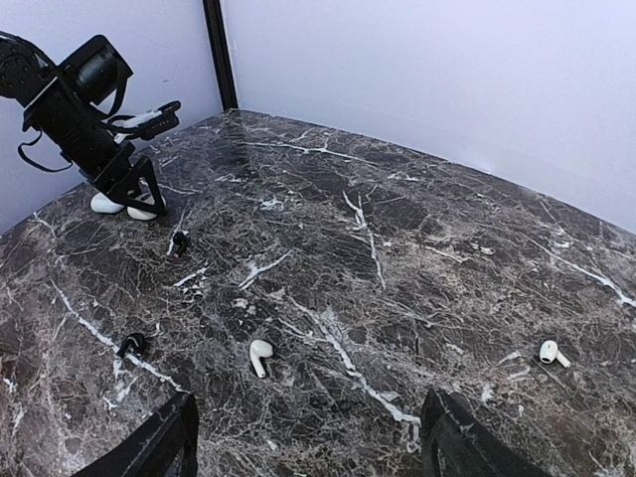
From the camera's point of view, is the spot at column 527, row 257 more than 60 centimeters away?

No

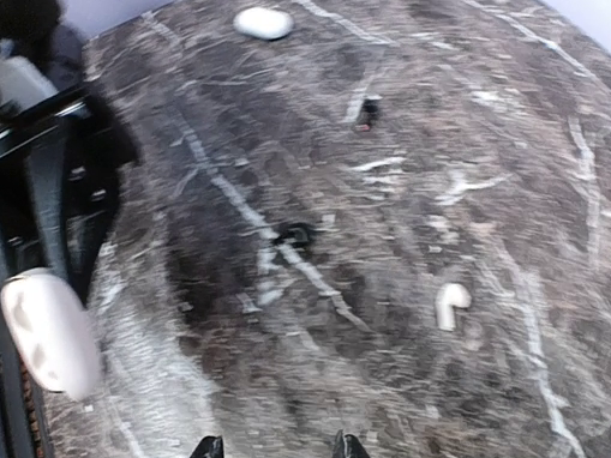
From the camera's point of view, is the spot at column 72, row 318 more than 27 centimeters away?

No

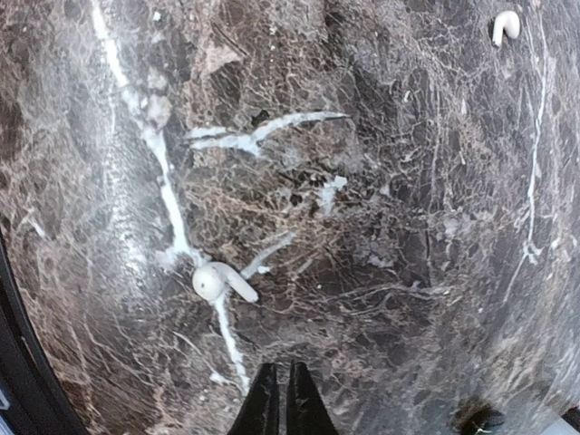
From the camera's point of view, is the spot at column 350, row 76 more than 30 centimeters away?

No

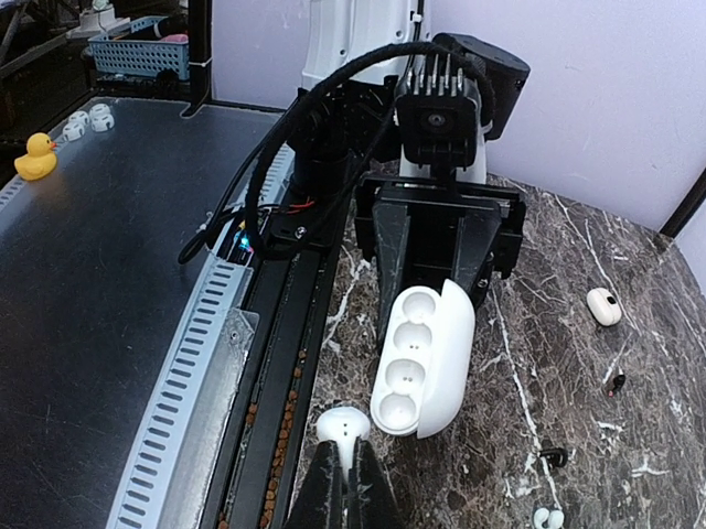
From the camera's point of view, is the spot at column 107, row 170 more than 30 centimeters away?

Yes

